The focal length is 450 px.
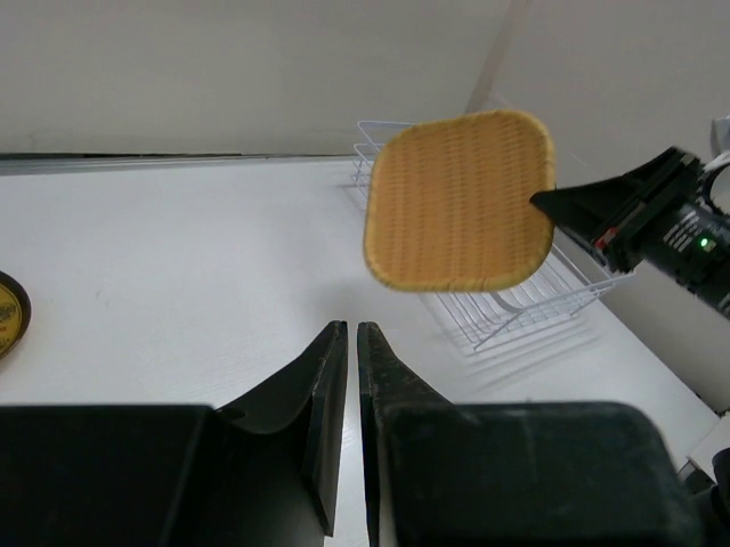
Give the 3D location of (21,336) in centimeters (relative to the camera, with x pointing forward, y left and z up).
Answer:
(40.9, 32.2, -5.3)

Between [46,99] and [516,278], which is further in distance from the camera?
[46,99]

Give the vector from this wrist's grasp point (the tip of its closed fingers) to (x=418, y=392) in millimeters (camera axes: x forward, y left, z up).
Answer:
(-64, -15, -5)

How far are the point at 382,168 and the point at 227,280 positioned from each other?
9.13 inches

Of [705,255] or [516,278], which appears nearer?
[705,255]

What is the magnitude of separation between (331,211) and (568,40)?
21.18 inches

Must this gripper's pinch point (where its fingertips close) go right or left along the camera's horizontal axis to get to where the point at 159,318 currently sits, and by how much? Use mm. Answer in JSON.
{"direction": "left", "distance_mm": 220}

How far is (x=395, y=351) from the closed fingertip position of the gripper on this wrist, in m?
0.418

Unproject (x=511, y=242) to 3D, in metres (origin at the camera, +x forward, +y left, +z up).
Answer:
(0.429, -0.138, 0.036)

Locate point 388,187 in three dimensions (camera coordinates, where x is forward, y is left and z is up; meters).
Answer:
(0.489, -0.022, 0.101)

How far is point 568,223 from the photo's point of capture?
0.387 metres

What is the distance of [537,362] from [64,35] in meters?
0.731

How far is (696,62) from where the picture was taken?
2.154 ft

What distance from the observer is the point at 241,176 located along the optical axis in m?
0.704

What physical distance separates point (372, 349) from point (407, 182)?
39.2 cm

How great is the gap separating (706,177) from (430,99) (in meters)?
0.665

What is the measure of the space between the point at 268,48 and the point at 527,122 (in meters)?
0.423

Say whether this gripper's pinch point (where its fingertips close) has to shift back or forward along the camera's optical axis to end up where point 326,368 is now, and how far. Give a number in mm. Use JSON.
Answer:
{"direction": "back", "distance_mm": 47}

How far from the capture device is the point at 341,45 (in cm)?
72.0

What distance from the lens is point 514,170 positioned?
441mm

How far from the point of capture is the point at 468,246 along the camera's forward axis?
441 mm

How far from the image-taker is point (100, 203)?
56.7cm

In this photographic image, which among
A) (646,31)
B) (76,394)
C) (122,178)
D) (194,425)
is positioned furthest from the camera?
(646,31)

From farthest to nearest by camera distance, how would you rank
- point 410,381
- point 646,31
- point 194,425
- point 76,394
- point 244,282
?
point 646,31 > point 244,282 > point 76,394 > point 410,381 > point 194,425

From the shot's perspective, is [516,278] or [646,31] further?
[646,31]

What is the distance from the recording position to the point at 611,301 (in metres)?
0.828

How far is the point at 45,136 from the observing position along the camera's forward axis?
58.4 cm
